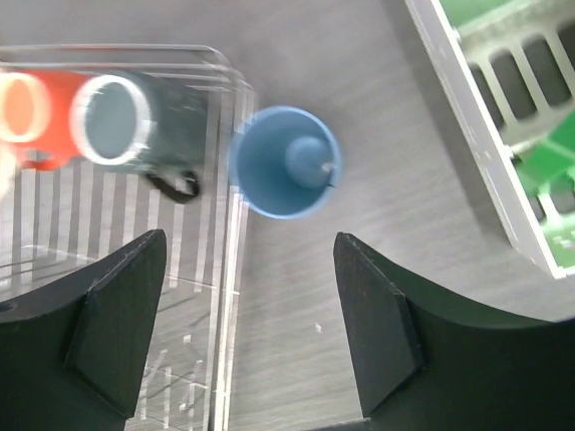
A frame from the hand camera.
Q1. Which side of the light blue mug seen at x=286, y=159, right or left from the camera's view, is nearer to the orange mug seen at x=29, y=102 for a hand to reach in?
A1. left

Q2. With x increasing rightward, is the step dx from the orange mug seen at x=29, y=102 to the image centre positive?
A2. yes

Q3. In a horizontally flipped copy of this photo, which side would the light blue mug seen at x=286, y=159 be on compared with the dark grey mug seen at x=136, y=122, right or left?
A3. left

